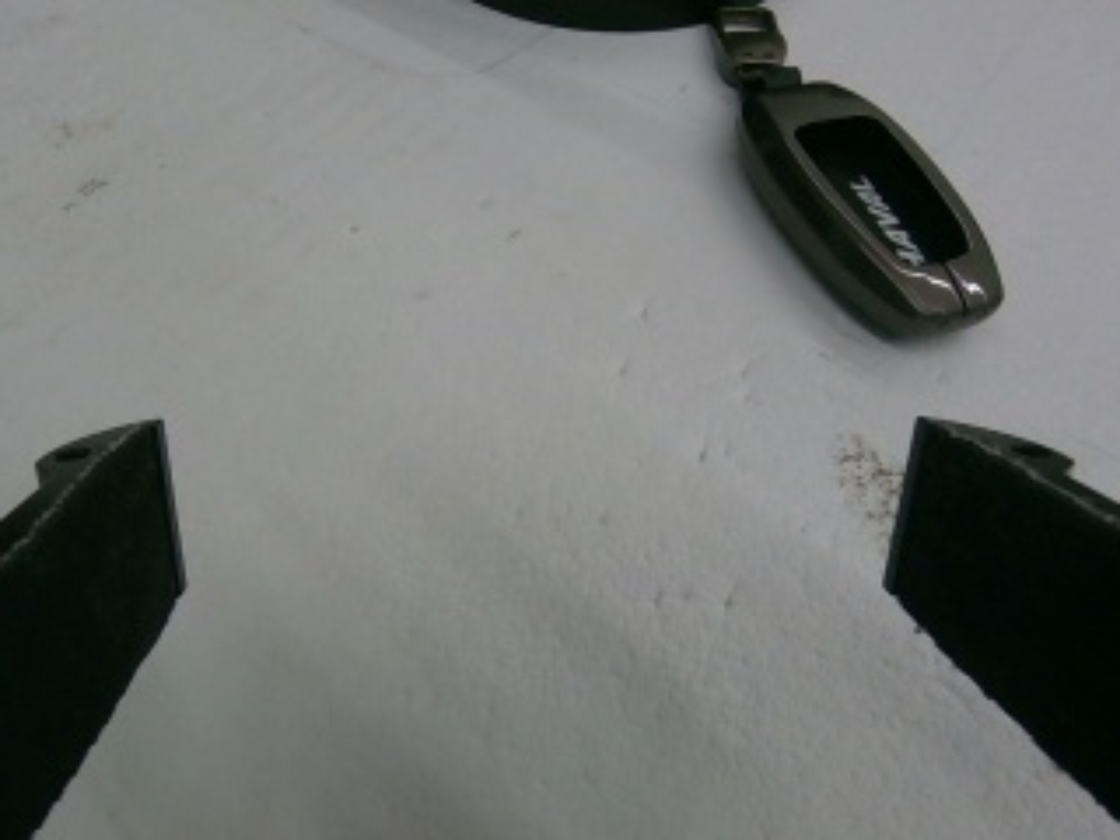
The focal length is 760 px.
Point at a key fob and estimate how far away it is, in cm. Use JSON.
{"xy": [862, 201], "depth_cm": 19.6}
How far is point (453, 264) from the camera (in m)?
0.201
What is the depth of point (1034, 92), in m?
0.235
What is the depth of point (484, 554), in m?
0.154
